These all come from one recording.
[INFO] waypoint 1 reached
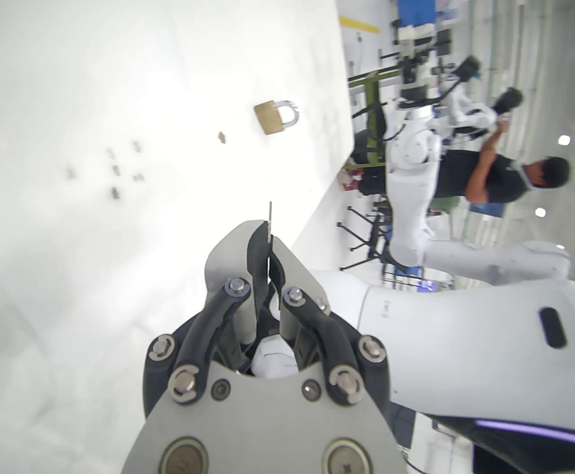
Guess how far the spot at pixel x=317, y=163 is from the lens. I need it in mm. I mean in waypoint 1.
502 mm
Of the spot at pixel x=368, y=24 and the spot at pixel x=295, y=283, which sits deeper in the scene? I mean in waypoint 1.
the spot at pixel x=368, y=24
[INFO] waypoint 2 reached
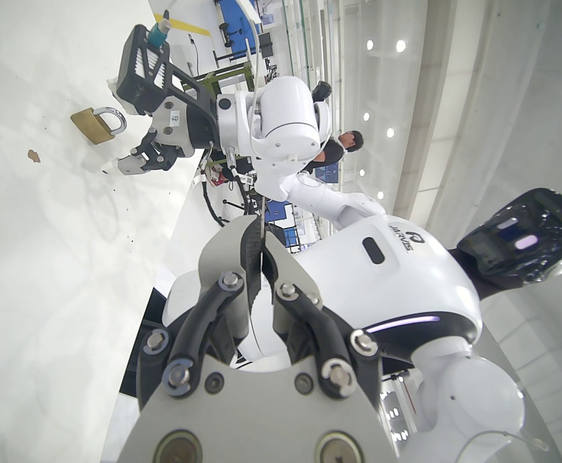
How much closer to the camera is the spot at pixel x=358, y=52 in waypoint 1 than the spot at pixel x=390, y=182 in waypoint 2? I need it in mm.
2599 mm
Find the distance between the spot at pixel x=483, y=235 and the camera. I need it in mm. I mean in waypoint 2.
455 mm
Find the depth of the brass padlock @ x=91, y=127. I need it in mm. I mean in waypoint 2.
251 mm
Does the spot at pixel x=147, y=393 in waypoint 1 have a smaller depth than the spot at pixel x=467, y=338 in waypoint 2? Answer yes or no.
yes
